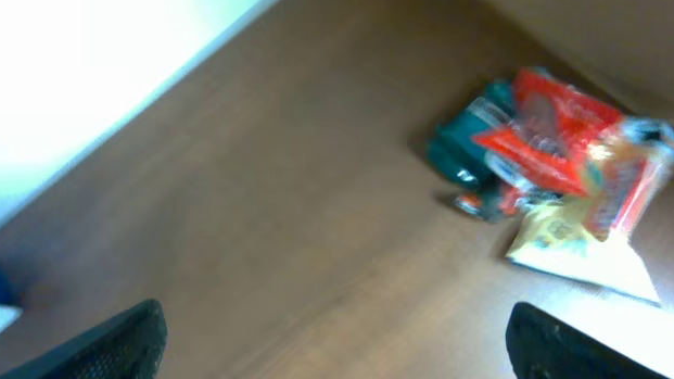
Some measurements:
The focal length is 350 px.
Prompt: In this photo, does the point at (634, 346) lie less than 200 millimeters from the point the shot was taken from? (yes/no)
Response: No.

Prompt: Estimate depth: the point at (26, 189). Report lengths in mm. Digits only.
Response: 519

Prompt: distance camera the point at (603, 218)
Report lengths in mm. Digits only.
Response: 362

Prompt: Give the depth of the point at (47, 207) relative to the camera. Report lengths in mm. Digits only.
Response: 522

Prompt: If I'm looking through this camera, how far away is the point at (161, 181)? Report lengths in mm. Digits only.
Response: 508

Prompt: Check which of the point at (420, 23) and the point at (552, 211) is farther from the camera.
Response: point at (420, 23)

